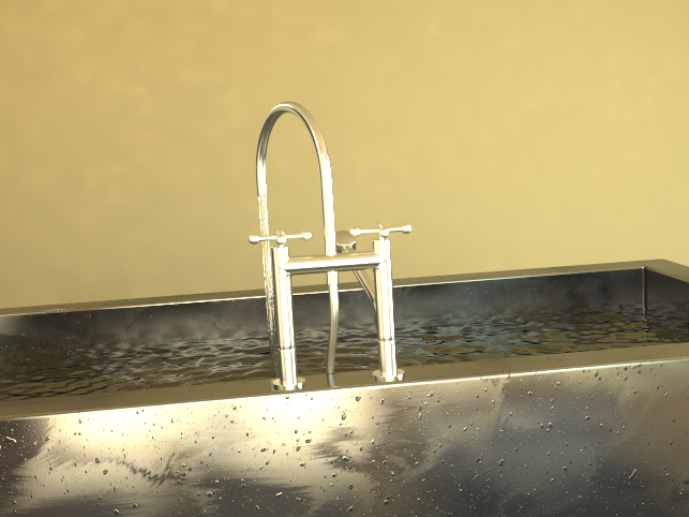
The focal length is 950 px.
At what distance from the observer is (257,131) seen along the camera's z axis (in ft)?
15.7

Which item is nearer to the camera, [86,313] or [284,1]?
[86,313]

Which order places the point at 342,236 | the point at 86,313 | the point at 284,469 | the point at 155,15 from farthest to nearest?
the point at 155,15 > the point at 86,313 > the point at 342,236 > the point at 284,469

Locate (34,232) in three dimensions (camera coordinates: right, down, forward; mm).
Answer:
(-1524, -130, 4739)

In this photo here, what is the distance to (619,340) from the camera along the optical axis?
2.20 meters

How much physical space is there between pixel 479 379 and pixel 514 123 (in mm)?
3534

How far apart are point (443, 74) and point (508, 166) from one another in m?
0.59

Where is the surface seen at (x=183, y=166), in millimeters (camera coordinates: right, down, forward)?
(-800, -457, 4764)

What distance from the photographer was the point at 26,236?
4739mm

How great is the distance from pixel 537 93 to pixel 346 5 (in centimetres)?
108

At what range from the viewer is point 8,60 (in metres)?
4.63

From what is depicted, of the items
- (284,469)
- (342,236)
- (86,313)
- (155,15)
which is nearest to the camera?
(284,469)

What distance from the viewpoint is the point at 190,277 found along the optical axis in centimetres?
483

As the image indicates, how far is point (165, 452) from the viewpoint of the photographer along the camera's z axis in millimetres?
1502

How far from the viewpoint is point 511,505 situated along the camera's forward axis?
157cm

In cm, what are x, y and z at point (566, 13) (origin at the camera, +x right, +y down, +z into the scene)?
(114, -126, 484)

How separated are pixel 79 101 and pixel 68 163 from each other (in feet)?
1.02

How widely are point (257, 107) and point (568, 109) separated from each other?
5.28 ft

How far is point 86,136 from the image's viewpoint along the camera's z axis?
4.71 meters

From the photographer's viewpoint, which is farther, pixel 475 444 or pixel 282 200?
pixel 282 200

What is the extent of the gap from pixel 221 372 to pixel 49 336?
562 mm

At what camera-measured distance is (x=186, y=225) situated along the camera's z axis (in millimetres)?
4800

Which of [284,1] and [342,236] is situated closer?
[342,236]
